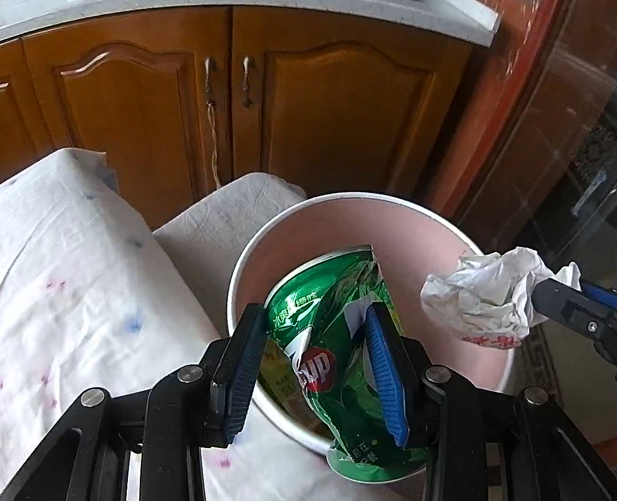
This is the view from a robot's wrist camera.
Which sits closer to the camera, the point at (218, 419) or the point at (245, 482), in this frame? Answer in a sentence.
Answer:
Out of the point at (218, 419) and the point at (245, 482), closest to the camera is the point at (218, 419).
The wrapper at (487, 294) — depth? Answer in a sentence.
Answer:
From the viewpoint of this photo, the wrapper at (487, 294) is 146 mm away.
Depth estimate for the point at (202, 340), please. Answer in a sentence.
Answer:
The camera is separated from the point at (202, 340) by 212 mm.
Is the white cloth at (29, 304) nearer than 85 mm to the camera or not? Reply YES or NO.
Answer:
NO
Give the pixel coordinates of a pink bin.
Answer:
(329, 223)
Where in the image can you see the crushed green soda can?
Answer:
(329, 348)
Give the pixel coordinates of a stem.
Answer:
I don't see a stem.
